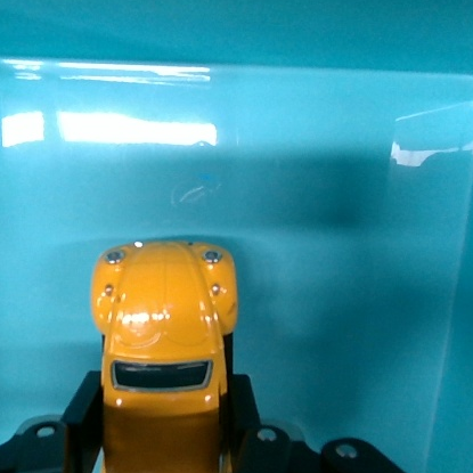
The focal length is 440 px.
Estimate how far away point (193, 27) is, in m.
0.132
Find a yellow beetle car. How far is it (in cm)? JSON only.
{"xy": [164, 295], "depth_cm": 13.4}
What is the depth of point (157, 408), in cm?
12.7
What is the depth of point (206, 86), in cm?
16.7
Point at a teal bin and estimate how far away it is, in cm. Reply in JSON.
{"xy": [344, 127], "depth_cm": 16.8}
